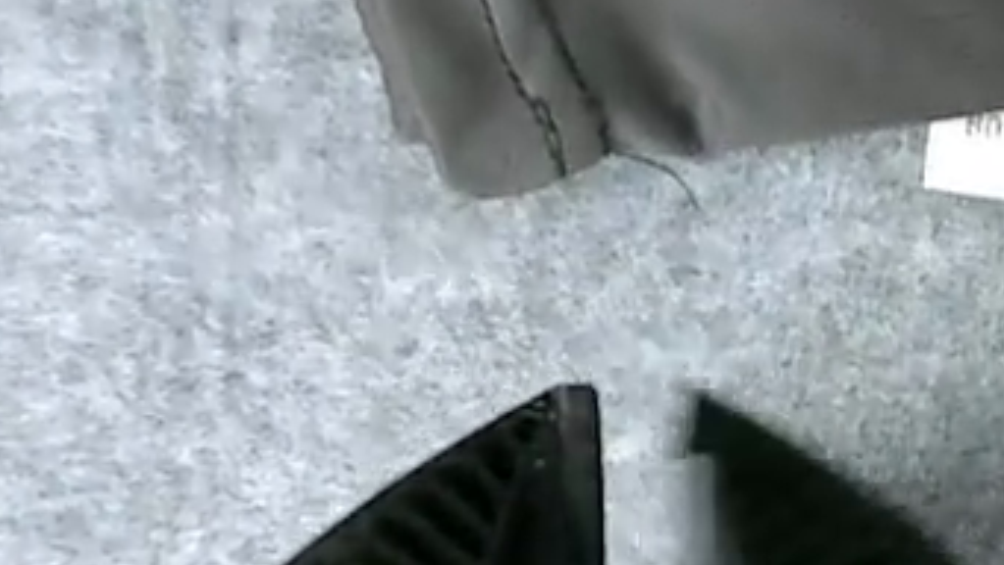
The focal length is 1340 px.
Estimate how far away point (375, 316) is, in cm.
19.5
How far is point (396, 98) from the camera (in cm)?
18.0
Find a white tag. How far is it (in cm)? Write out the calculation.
Location: (999, 151)
Edges: (980, 199), (994, 112)
Apparent size = √((994 - 980)² + (199 - 112)²) = 88 px
Real size ≈ 1.2 cm
Distance = focal length × real size / apparent size = 1340 × 1.2 / 88 = 18.3 cm
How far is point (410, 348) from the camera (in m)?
0.197
